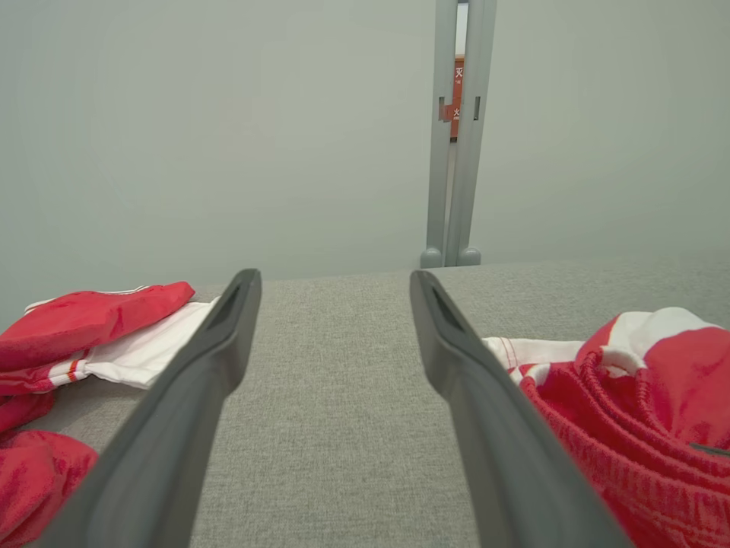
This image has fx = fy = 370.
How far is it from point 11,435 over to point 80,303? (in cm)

13.3 cm

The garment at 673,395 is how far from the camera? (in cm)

18.8 cm

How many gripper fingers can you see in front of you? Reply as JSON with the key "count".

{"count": 2}

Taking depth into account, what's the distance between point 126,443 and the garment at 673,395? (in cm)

22.9 cm

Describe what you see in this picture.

Two grey gripper fingers reach over a grey fabric-like surface with red and white garments on the left and right, in front of pale grey panels with a narrow gap between them.

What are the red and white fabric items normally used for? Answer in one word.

Wearing

